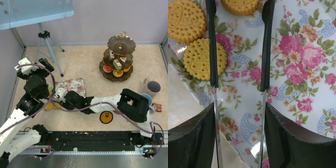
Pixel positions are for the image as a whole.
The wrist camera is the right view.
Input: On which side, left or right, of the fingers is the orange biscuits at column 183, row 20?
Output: left
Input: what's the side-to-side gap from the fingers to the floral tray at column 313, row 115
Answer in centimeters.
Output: Just about 9.0 centimeters right.
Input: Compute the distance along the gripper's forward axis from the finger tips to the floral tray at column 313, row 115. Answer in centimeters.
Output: Estimated 1.2 centimeters.
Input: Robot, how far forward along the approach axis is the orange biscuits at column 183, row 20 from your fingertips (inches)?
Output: Around 3.3 inches forward.
